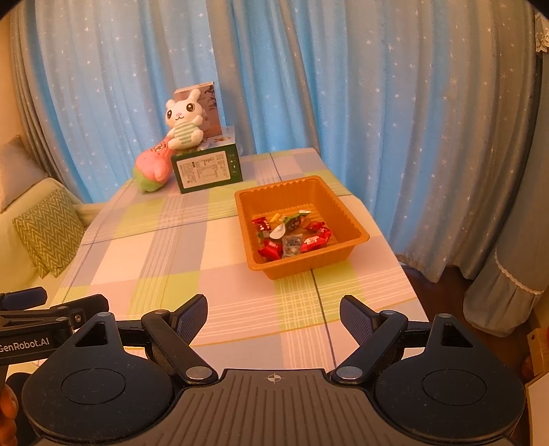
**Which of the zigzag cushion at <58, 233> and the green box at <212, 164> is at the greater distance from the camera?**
the zigzag cushion

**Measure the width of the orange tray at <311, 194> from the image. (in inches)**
approx. 9 inches

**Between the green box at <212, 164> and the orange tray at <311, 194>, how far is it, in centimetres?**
approx. 32 centimetres

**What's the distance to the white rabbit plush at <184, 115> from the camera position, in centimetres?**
approx. 68 centimetres

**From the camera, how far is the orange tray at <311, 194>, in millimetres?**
approx. 636 millimetres

